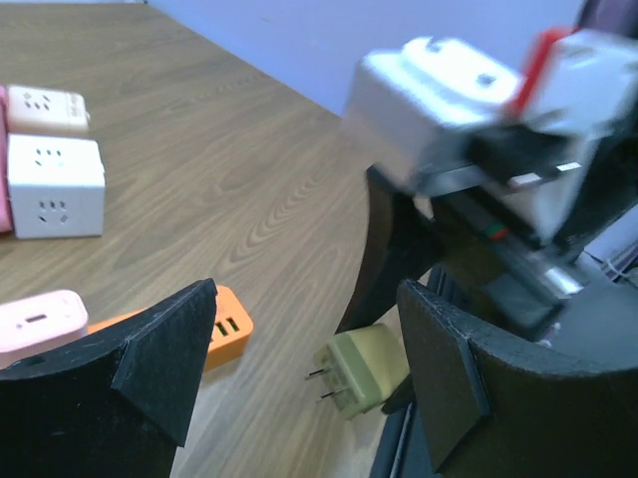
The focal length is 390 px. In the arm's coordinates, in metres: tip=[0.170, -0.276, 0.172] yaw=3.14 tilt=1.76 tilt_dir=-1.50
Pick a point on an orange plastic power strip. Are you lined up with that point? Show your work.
Orange plastic power strip: pixel (233, 324)
Spot straight below the gripper: (306, 287)
Error right in the picture ≈ -0.013 m
Error up in the picture ≈ 0.080 m (as if seen from straight overhead; perspective puts the point's pixel below the landing spot)
Picture right, in the arm's axes = (cos(yaw), sin(yaw)) = (cos(3.14), sin(3.14)) = (-1.000, 0.002)
Picture up, in the arm's axes = (-sin(yaw), cos(yaw)) = (-0.002, -1.000)
Move = error right × picture right + error up × picture up = -0.013 × (-1.000, 0.002) + 0.080 × (-0.002, -1.000) = (0.013, -0.080) m
Goal = tip + move = (0.170, -0.276) + (0.013, -0.080) = (0.183, -0.356) m
Distance to move = √(0.013² + (-0.080)²) = 0.081 m
Lined up (within 0.02 m)? 0.081 ≥ 0.02, so no
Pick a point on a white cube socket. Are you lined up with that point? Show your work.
White cube socket: pixel (56, 181)
Spot straight below the gripper: (306, 287)
Error right in the picture ≈ -0.161 m
Error up in the picture ≈ 0.140 m
Picture right, in the arm's axes = (cos(yaw), sin(yaw)) = (cos(3.14), sin(3.14)) = (-1.000, 0.002)
Picture up, in the arm's axes = (-sin(yaw), cos(yaw)) = (-0.002, -1.000)
Move = error right × picture right + error up × picture up = -0.161 × (-1.000, 0.002) + 0.140 × (-0.002, -1.000) = (0.161, -0.140) m
Goal = tip + move = (0.170, -0.276) + (0.161, -0.140) = (0.331, -0.416) m
Distance to move = √(0.161² + (-0.140)²) = 0.213 m
Lined up (within 0.02 m)? 0.213 ≥ 0.02, so no
